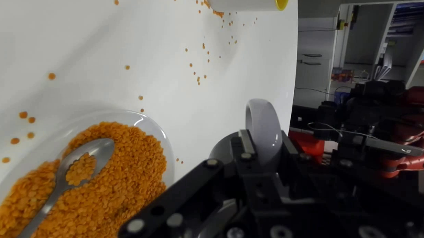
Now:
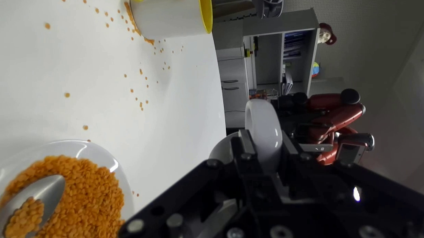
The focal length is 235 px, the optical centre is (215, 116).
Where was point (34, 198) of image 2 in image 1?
[89, 154]
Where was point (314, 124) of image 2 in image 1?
[404, 122]
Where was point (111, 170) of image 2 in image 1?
[157, 139]
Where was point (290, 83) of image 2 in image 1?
[387, 67]
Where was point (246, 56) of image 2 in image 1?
[338, 28]
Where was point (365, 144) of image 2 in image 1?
out of view
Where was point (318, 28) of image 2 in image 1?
out of view
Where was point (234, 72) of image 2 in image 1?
[319, 46]
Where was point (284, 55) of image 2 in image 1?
[389, 31]
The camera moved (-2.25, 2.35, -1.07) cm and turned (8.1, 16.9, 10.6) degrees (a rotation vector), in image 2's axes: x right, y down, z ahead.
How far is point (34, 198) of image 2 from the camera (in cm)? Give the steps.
Match in image 1: (89, 154)
Lens distortion: small
Without the rotation = (89, 154) rotated by (-8.1, -16.9, -10.6) degrees = (-14, 241)
Parallax in x = -14 − 34 = -48 px
Pixels from centre = -14 − 215 = -229 px
Depth = (focal length × move right − pixels from centre × move ahead) ÷ parallax = (235 × (-2.25) − (-229) × (-1.07)) ÷ (-48) = (-528.75 − 245.03) ÷ (-48) = -773.78 ÷ (-48) = 16.1 cm
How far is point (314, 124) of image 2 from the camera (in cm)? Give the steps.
Match in image 1: (404, 122)
Lens distortion: small
Without the rotation = (404, 122) rotated by (-8.1, -16.9, -10.6) degrees = (311, 128)
Parallax in y = 128 − 124 = 4 px, too small to triangulate
Estimated depth ≈ 177.0 cm
